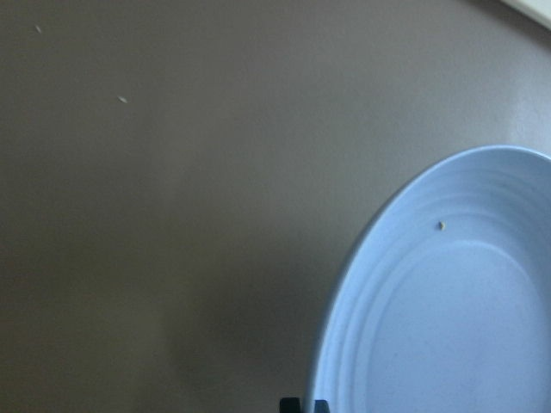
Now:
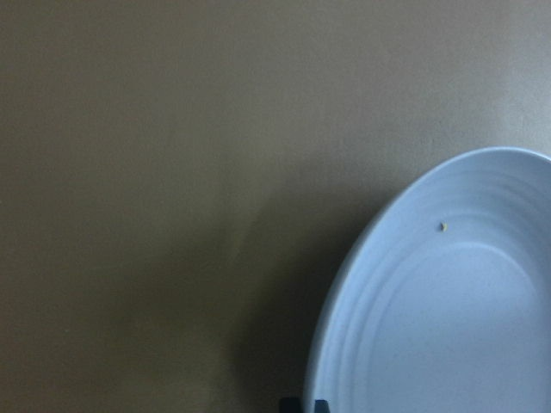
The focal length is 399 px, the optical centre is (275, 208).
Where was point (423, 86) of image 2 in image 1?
hidden
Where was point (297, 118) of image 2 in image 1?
hidden
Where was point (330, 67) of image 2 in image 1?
hidden
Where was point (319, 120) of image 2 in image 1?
hidden
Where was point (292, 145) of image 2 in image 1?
hidden
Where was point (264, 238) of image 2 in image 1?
hidden
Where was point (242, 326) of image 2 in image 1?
out of view
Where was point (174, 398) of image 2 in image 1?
out of view
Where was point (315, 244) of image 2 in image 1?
hidden
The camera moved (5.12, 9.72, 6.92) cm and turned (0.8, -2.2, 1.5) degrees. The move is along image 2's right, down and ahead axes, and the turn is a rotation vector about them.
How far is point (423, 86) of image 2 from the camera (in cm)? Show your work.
Match in image 1: hidden, so can't triangulate
Estimated depth ≈ 21.7 cm
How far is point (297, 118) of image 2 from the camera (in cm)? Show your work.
Match in image 1: hidden, so can't triangulate
Estimated depth ≈ 19.2 cm
